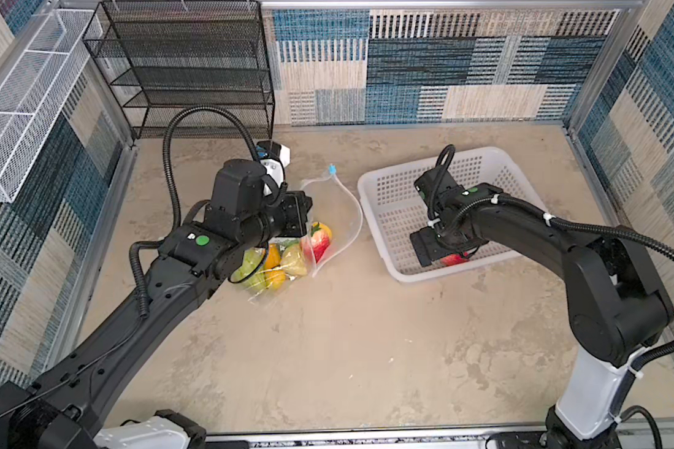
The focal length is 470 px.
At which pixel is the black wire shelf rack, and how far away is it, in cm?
(151, 55), 108.4 cm
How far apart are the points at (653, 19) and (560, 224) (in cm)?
65.6
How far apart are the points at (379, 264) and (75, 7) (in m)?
0.799
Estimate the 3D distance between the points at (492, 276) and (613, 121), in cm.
49.4
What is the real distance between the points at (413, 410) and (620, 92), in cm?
83.2
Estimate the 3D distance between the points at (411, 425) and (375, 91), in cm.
75.0
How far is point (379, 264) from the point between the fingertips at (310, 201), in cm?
19.6
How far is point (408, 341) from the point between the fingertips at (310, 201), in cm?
33.6
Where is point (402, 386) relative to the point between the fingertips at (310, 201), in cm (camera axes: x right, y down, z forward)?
16.2, 33.2, 4.1
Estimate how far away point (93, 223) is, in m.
1.098
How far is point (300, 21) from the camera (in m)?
1.028
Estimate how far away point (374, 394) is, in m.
0.824
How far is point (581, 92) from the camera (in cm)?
119.2
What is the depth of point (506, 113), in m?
1.251
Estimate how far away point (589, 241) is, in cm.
52.9
